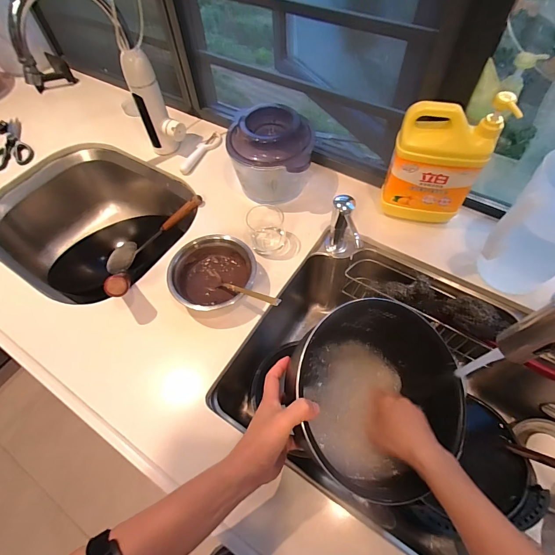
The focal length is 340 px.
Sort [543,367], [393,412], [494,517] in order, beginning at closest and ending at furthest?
1. [494,517]
2. [393,412]
3. [543,367]

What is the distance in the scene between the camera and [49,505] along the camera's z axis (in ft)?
4.139

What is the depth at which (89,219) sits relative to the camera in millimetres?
978

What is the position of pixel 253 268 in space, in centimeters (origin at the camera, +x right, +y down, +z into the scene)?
(-4.2, -1.6, 58.3)

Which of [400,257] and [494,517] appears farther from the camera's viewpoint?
[400,257]

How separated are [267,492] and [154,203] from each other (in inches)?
34.31

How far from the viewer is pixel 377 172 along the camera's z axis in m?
0.747

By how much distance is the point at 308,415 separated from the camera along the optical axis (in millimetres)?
354

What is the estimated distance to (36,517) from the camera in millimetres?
1230

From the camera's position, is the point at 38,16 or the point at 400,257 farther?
the point at 38,16

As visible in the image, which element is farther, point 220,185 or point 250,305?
point 220,185

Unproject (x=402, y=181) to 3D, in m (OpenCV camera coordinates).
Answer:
(0.225, -0.172, 0.603)

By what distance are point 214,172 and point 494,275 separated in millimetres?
616

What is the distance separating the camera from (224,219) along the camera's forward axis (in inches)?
28.06

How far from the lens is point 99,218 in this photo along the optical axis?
966mm

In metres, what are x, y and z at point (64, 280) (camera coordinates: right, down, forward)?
(-0.489, 0.008, 0.772)

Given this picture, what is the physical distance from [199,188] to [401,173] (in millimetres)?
434

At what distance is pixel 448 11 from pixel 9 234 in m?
0.971

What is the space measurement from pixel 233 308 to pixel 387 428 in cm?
31.1

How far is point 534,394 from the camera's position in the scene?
624 millimetres

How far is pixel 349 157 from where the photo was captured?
77.7 centimetres

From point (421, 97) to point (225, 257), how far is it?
0.428 m

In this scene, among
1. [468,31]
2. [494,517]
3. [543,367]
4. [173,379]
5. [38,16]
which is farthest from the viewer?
[38,16]
